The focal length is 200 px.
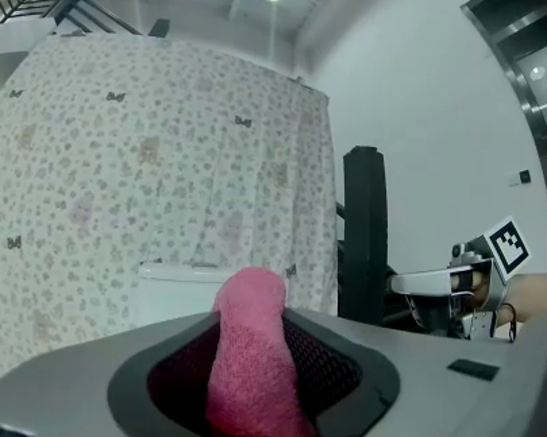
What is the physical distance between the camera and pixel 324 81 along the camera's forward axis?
2954mm

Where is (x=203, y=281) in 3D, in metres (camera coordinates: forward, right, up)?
(0.528, -0.189, -0.175)

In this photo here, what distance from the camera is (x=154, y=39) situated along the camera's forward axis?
2.332ft

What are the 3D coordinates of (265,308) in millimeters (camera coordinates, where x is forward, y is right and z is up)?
(96, -3, -44)

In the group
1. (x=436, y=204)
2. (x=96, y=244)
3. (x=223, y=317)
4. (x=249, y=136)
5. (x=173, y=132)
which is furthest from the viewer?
(x=436, y=204)

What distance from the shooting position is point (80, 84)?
55.4 cm

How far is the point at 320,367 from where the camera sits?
0.070 m

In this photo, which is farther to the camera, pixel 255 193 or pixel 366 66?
pixel 366 66

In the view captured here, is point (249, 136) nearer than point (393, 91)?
Yes

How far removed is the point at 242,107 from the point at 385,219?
0.880 metres

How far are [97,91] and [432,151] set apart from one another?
8.474ft

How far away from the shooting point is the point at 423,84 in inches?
66.49

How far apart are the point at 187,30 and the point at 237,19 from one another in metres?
1.228

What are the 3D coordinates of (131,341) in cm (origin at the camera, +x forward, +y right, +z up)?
(6.0, -5.2, -4.8)

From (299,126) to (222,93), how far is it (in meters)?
0.442

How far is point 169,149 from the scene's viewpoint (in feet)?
2.379

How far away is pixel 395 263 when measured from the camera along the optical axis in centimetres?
198.9

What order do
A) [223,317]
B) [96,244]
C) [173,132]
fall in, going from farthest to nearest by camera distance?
[173,132] → [96,244] → [223,317]

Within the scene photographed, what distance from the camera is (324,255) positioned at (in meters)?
1.029

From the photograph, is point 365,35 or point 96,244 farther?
point 365,35

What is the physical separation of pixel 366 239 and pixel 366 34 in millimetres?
3231

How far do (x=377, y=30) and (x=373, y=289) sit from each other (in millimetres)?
3352

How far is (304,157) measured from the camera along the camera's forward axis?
1038 millimetres
